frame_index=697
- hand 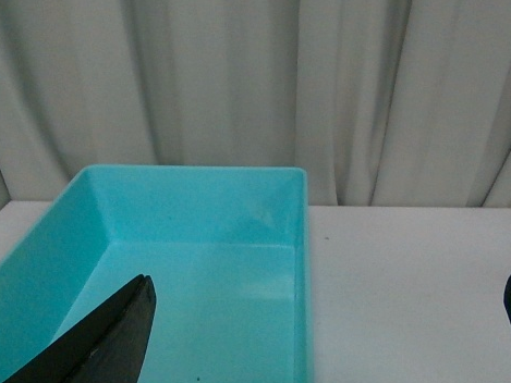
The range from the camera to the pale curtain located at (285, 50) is 46.0 centimetres.
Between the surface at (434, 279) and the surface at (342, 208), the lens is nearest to the surface at (434, 279).
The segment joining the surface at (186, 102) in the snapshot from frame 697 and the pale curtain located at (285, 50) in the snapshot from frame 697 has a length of 12.6 centimetres.
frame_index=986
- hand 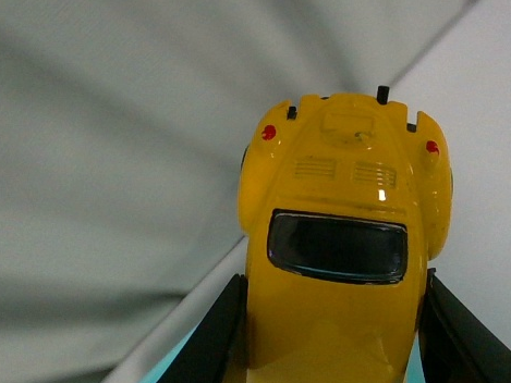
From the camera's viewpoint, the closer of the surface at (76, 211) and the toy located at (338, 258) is the toy located at (338, 258).
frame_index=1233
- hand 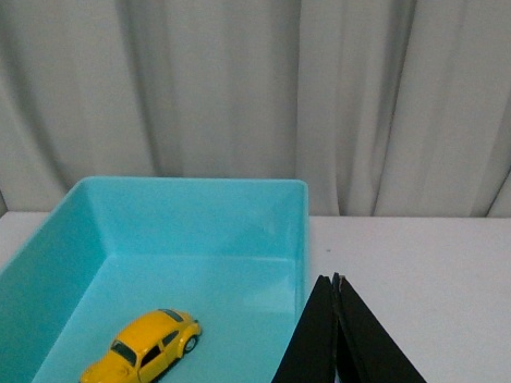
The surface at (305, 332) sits 7.7 centimetres from the camera.
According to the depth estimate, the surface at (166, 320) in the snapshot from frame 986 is 41.4 centimetres from the camera.
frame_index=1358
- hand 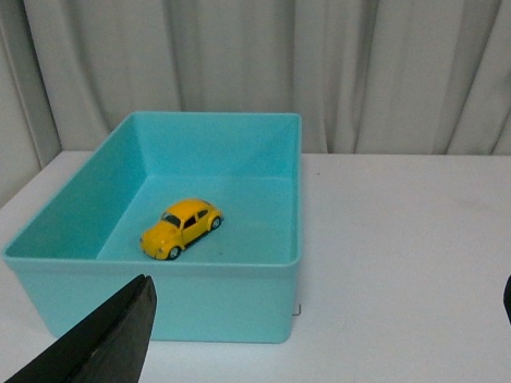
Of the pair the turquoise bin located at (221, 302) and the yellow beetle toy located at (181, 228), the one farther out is the yellow beetle toy.
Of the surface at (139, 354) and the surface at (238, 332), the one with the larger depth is the surface at (238, 332).
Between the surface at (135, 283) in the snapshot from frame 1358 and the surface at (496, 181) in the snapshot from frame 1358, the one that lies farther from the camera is the surface at (496, 181) in the snapshot from frame 1358.
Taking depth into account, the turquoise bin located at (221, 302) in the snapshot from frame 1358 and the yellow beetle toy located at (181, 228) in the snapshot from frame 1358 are 14.4 centimetres apart.
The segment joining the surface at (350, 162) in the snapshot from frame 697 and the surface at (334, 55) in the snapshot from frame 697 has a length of 14.9 centimetres.
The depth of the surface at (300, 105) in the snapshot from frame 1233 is 46.0 centimetres.
